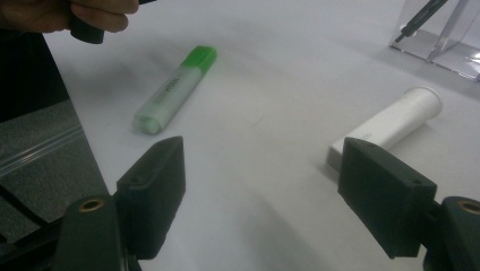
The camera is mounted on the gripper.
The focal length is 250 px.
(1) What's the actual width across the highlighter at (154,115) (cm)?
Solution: 2.3
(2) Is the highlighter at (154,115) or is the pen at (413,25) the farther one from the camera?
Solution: pen
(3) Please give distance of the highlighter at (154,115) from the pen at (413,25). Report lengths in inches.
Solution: 9.8
